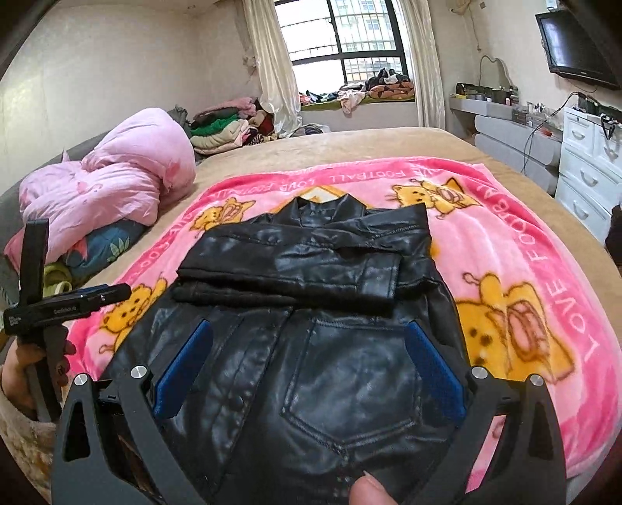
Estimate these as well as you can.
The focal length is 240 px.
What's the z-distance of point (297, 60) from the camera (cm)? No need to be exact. 261
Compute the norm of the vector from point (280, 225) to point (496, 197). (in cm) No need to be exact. 49
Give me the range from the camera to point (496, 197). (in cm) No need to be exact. 41
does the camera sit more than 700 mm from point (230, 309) No
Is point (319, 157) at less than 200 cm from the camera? Yes
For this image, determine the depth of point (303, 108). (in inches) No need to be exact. 101
